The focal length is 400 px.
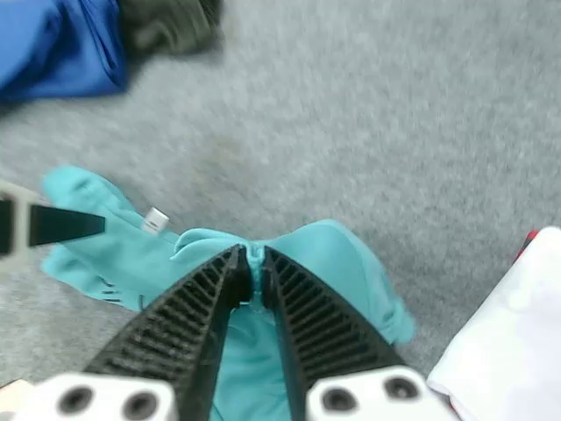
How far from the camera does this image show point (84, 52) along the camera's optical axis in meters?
0.357

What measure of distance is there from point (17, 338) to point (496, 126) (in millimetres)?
422

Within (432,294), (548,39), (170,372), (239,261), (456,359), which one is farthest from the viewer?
(548,39)

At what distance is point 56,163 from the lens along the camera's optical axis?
0.365m

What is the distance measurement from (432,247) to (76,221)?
0.815 ft

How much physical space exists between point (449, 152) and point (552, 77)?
11.1 cm

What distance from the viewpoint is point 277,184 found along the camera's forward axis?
1.090 ft

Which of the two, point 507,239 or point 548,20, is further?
point 548,20

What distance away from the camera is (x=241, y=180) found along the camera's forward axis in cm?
33.7

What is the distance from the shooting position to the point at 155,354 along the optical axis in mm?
87

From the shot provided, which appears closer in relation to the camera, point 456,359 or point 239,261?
point 239,261

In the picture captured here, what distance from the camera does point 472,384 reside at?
0.224 m

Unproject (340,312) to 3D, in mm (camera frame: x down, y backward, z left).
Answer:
(27, -101, -17)

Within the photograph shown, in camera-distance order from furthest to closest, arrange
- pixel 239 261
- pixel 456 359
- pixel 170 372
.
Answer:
pixel 456 359, pixel 239 261, pixel 170 372

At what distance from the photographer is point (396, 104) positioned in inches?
13.46

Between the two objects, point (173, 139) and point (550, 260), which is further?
point (173, 139)

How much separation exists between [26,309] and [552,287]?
1.263 feet

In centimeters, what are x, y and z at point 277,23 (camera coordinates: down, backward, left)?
(-17.4, -38.3, -0.2)

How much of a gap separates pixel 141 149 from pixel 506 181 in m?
0.305

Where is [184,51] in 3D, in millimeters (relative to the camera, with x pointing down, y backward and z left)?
(-146, -380, 86)

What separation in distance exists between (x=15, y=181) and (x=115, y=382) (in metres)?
0.360

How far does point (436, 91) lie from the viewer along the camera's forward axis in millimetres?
341

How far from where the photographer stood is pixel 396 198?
316mm
